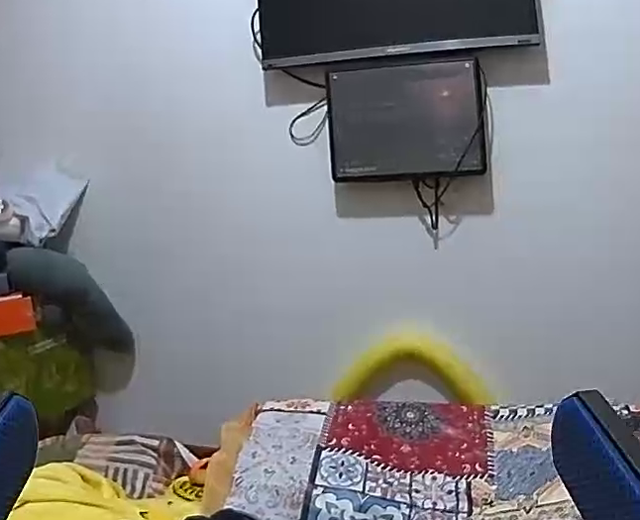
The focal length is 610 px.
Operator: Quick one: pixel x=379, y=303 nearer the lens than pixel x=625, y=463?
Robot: no
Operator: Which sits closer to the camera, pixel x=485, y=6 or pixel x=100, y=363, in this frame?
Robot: Between pixel x=485, y=6 and pixel x=100, y=363, the lens is nearest to pixel x=485, y=6.
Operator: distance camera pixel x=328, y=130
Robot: The camera is separated from pixel x=328, y=130 by 1.51 m.
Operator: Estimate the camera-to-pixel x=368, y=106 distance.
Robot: Pixel x=368, y=106 sits 1.47 m from the camera.
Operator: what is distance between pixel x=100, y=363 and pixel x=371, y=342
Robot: The Euclidean distance from pixel x=100, y=363 to pixel x=371, y=342 measures 0.88 m.
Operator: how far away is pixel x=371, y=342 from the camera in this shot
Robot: From the lens, pixel x=371, y=342 is about 1.64 m away.
